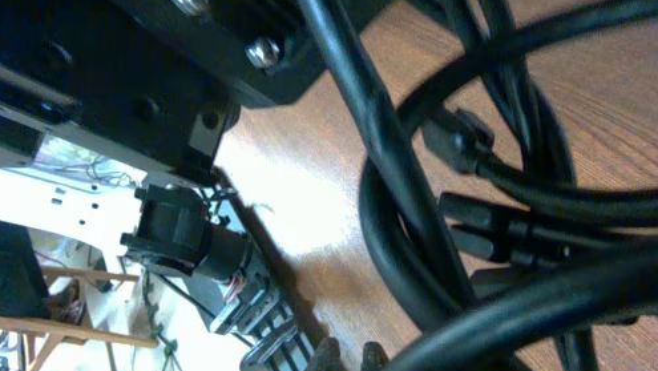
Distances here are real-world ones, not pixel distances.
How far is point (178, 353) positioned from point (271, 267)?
146.6cm

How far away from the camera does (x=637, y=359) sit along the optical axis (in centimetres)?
29.0

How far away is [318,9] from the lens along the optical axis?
68 mm

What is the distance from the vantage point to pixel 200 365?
1.667 meters

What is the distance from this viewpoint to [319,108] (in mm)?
604

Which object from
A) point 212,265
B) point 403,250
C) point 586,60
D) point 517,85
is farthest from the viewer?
point 212,265

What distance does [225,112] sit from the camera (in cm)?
13.1

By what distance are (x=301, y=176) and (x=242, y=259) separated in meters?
0.132

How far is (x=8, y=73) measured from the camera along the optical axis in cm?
8.5

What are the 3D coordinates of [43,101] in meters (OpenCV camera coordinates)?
(-0.060, -0.018, 0.095)

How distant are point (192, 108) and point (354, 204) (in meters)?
0.390

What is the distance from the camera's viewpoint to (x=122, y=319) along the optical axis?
2.103 meters

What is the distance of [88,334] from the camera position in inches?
67.53

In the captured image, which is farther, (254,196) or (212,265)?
(254,196)

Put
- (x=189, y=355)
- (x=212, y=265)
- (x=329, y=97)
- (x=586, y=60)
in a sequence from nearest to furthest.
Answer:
1. (x=586, y=60)
2. (x=212, y=265)
3. (x=329, y=97)
4. (x=189, y=355)

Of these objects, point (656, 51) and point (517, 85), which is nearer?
point (517, 85)

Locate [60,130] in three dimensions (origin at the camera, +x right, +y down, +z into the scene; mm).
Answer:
(-61, -12, 102)

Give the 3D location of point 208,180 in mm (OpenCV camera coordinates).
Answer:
(-36, -2, 133)

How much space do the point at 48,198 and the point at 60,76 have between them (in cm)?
36.5

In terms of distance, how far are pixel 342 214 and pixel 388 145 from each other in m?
0.438

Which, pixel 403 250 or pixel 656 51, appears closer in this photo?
pixel 403 250

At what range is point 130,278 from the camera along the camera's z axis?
7.158 ft

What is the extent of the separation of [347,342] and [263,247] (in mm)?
180
